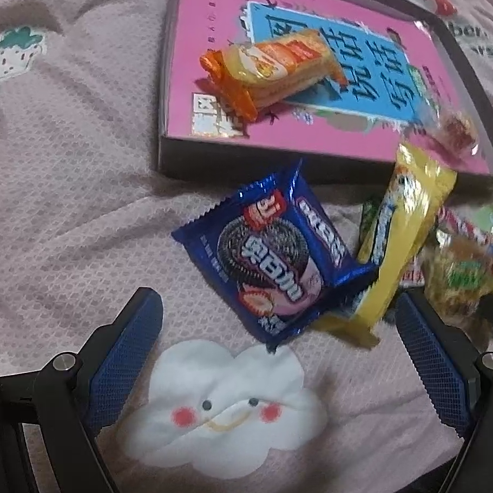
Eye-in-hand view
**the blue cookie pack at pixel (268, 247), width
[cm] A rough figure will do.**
Around 6 cm across.

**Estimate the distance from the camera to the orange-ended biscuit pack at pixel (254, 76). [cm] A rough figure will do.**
Estimated at 17 cm.

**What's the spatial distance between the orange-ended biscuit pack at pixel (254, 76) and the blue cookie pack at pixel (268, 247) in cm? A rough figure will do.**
They're about 9 cm apart.

